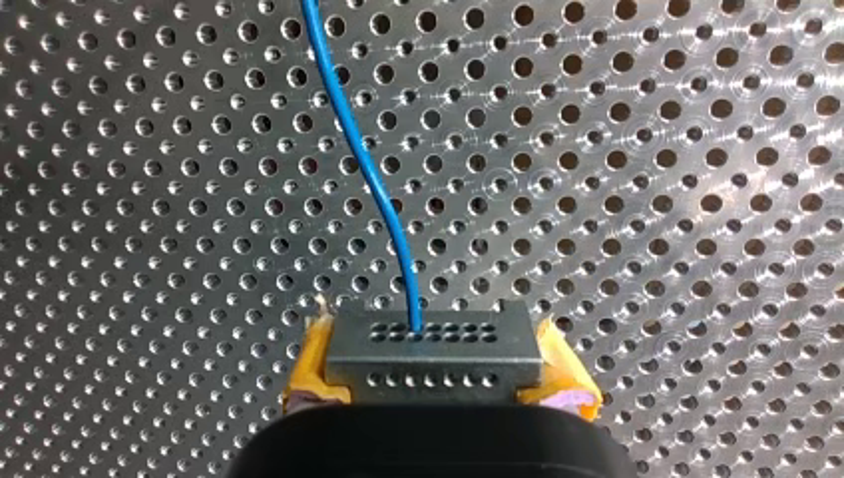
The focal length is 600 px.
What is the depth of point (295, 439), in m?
0.09
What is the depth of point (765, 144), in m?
0.25
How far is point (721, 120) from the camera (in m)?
0.25
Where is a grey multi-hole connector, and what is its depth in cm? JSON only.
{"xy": [470, 359], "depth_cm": 12.0}
